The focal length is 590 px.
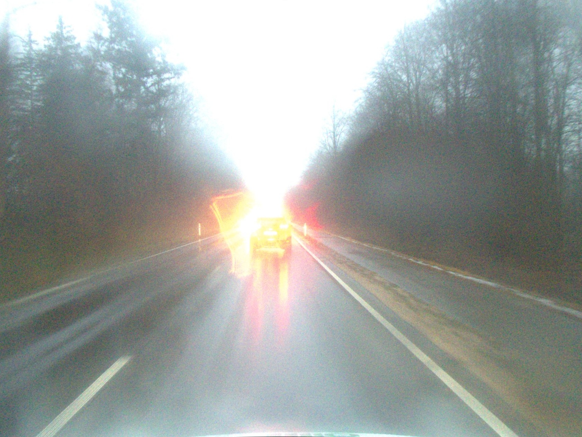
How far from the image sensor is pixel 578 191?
1839 cm

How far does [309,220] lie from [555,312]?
38.5 metres

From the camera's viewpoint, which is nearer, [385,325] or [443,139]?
[385,325]

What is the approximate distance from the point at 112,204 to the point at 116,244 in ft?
8.07

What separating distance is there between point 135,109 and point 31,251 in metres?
38.4

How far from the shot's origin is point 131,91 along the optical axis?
215ft

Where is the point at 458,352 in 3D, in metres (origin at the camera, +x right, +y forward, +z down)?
(2.02, 7.14, 1.54)

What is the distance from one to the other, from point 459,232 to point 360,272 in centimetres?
1445

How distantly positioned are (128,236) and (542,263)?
2975 cm

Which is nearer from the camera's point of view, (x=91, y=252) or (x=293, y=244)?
(x=293, y=244)

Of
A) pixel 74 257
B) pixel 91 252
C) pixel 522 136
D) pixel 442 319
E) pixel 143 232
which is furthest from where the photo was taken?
pixel 143 232

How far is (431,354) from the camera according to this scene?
677cm

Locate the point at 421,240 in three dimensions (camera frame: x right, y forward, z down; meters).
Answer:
(8.26, 37.30, 1.36)

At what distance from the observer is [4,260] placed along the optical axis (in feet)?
73.2

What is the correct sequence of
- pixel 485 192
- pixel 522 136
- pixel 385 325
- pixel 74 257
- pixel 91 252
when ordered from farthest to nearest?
pixel 91 252 > pixel 74 257 > pixel 485 192 > pixel 522 136 > pixel 385 325

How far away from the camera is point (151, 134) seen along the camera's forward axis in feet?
215

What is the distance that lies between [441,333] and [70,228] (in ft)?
106

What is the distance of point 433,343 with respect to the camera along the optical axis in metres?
7.71

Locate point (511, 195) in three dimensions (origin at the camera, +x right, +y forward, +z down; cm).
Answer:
(852, 2285, -85)

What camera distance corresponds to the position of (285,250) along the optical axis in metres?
23.5

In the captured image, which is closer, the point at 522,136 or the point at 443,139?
the point at 522,136

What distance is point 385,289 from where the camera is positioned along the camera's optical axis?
13.3m

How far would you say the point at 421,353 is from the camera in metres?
6.84
